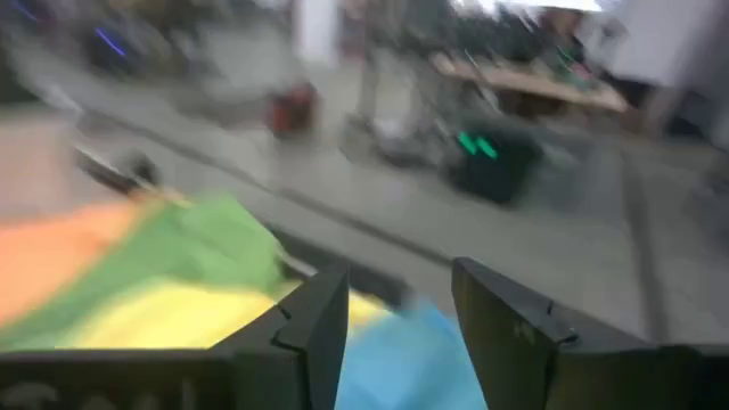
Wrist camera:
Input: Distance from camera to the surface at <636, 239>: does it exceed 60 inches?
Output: yep
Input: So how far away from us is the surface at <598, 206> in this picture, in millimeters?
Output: roughly 3006 millimeters
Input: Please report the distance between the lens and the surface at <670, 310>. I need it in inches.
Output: roughly 77.8 inches
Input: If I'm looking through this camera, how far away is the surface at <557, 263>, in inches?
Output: roughly 87.8 inches
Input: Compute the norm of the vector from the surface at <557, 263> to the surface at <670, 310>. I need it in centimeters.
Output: roughly 58.6 centimeters
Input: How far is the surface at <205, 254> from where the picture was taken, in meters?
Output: roughly 0.450 meters
